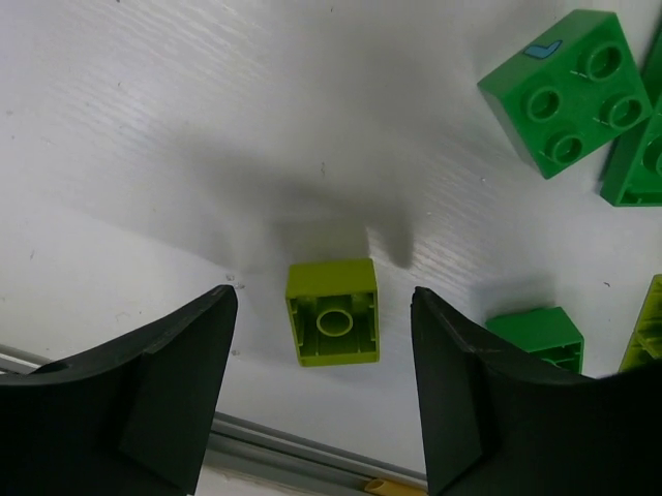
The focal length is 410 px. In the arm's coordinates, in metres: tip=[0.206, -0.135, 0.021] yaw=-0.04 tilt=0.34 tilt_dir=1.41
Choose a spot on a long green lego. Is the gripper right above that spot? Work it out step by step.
Long green lego: at (644, 346)
Going straight down, the gripper lands at: (314, 297)
Offset right in the image ≈ 0.145 m
Offset up in the image ≈ -0.035 m
Image right, in the arm's axes = (cos(yaw), sin(yaw)) = (cos(-0.04), sin(-0.04)) = (0.999, -0.040)
Image up, in the arm's axes = (-sin(yaw), cos(yaw)) = (0.040, 0.999)
Move = offset right × image right + offset up × image up = 0.145 × (0.999, -0.040) + (-0.035) × (0.040, 0.999) = (0.143, -0.041) m
Goal = tip + move = (0.206, -0.135) + (0.143, -0.041) = (0.349, -0.176) m
Length of the move = √(0.143² + (-0.041)²) = 0.149 m
Lined up (within 0.02 m)? 0.149 ≥ 0.02, so no
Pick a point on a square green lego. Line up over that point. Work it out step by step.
Square green lego: at (329, 295)
Going straight down, the gripper lands at: (314, 297)
Offset right in the image ≈ 0.006 m
Offset up in the image ≈ 0.004 m
Image right, in the arm's axes = (cos(yaw), sin(yaw)) = (cos(-0.04), sin(-0.04)) = (0.999, -0.040)
Image up, in the arm's axes = (-sin(yaw), cos(yaw)) = (0.040, 0.999)
Move = offset right × image right + offset up × image up = 0.006 × (0.999, -0.040) + 0.004 × (0.040, 0.999) = (0.006, 0.004) m
Goal = tip + move = (0.206, -0.135) + (0.006, 0.004) = (0.212, -0.131) m
Length of the move = √(0.006² + 0.004²) = 0.007 m
Lined up to begin with (within 0.02 m)? 0.007 < 0.02, so yes
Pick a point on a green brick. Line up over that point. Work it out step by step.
Green brick: at (562, 102)
Going straight down, the gripper lands at: (314, 297)
Offset right in the image ≈ 0.066 m
Offset up in the image ≈ 0.071 m
Image right, in the arm's axes = (cos(yaw), sin(yaw)) = (cos(-0.04), sin(-0.04)) = (0.999, -0.040)
Image up, in the arm's axes = (-sin(yaw), cos(yaw)) = (0.040, 0.999)
Move = offset right × image right + offset up × image up = 0.066 × (0.999, -0.040) + 0.071 × (0.040, 0.999) = (0.069, 0.068) m
Goal = tip + move = (0.206, -0.135) + (0.069, 0.068) = (0.275, -0.067) m
Length of the move = √(0.069² + 0.068²) = 0.097 m
Lined up to begin with (within 0.02 m)? 0.097 ≥ 0.02, so no
